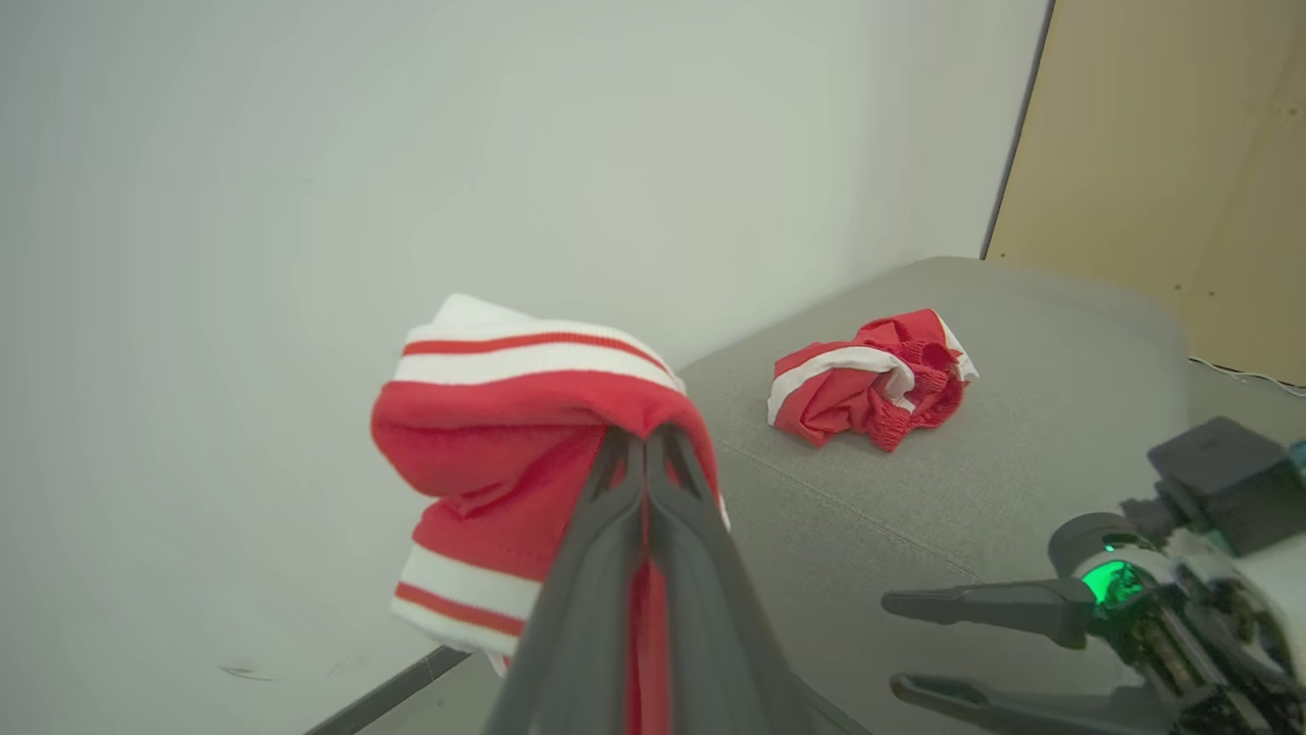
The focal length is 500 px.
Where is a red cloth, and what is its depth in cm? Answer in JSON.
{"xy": [877, 384], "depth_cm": 48.1}
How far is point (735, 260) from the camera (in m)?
0.751
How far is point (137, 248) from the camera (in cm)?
30.5
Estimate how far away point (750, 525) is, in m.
0.509
